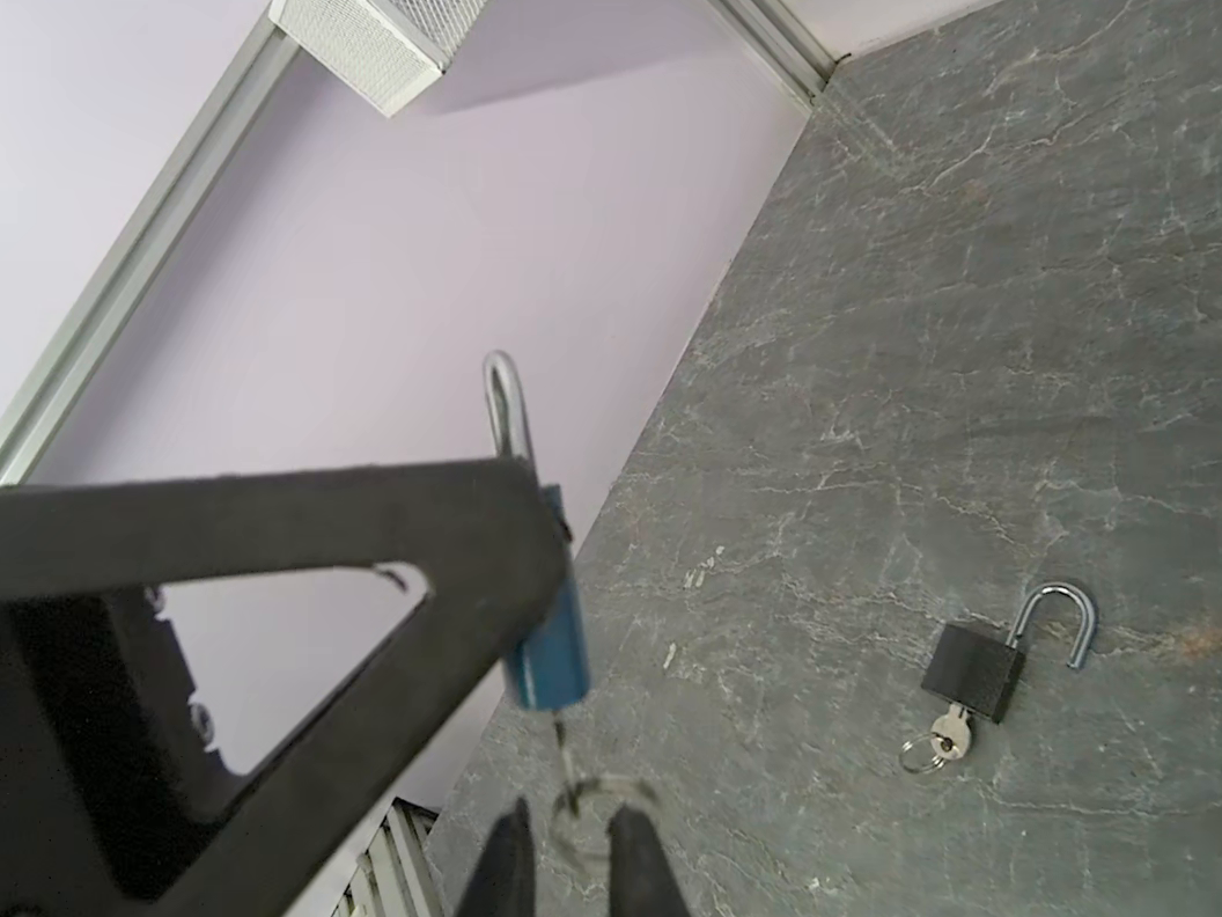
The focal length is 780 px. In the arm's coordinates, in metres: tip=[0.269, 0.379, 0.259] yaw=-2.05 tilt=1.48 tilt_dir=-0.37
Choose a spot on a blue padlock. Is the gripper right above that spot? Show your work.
Blue padlock: at (551, 681)
Spot straight below the gripper: (559, 857)
Offset right in the picture ≈ 0.013 m
Offset up in the picture ≈ 0.011 m
Picture right, in the arm's axes = (cos(yaw), sin(yaw)) = (cos(-2.05), sin(-2.05)) = (-0.461, -0.887)
Picture up, in the arm's axes = (-sin(yaw), cos(yaw)) = (0.887, -0.461)
Move = offset right × picture right + offset up × picture up = 0.013 × (-0.461, -0.887) + 0.011 × (0.887, -0.461) = (0.004, -0.017) m
Target = tip + move = (0.269, 0.379) + (0.004, -0.017) = (0.273, 0.362) m
Distance to move = √(0.004² + (-0.017)²) = 0.017 m
Lined up (within 0.02 m)? 0.017 < 0.02, so yes
